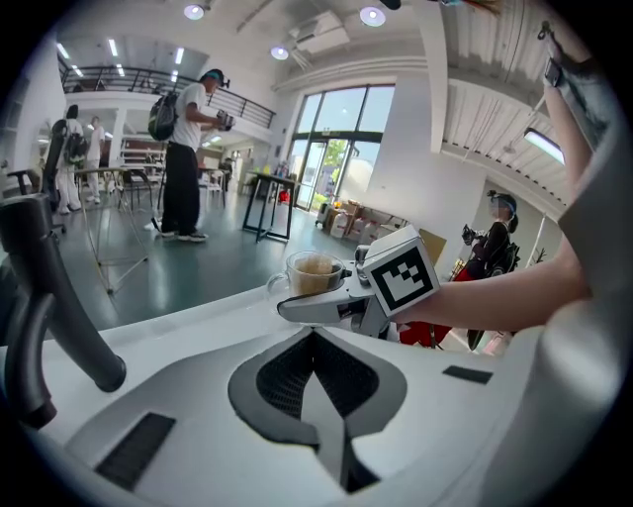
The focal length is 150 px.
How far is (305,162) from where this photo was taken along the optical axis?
461.5 centimetres

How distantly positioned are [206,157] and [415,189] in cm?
875.6

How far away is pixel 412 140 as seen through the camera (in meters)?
2.475

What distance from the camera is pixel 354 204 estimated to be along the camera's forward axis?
3.328m

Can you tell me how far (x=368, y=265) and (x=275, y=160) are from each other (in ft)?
20.082

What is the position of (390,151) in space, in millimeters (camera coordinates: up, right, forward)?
(2288, 1763, 2831)

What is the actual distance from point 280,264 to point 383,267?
1.285m

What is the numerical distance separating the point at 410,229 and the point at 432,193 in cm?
352.3

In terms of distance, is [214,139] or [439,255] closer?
[439,255]

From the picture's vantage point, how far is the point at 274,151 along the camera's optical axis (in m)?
5.003

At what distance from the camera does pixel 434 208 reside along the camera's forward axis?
2535 mm

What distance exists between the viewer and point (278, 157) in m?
4.922

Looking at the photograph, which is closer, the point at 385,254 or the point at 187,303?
the point at 385,254

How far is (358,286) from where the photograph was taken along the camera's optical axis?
170 millimetres

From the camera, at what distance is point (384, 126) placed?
2984mm

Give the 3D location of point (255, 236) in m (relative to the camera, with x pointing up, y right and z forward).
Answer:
(0.186, -0.727, 1.822)

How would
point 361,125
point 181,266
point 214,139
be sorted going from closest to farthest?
point 181,266
point 361,125
point 214,139
